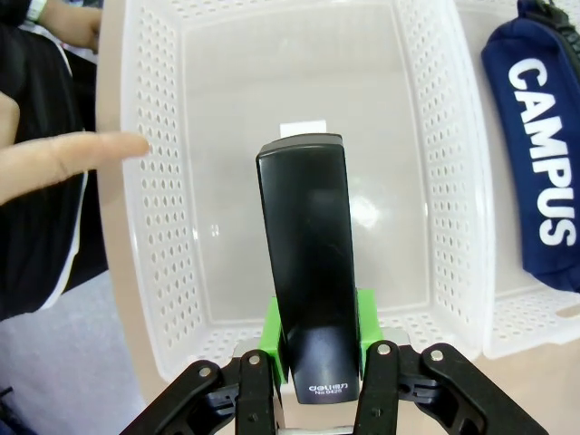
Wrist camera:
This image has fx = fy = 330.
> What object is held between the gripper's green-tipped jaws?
Stapler
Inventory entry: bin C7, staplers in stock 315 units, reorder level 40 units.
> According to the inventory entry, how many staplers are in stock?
315 units
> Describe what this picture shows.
A robotic gripper with green tips holds a black stapler over a white plastic basket, with a navy pouch on the right and a person's finger pointing in from the left.
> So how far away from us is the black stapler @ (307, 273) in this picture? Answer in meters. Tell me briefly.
The black stapler @ (307, 273) appears at a camera distance of 0.105 meters.
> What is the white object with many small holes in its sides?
Basket
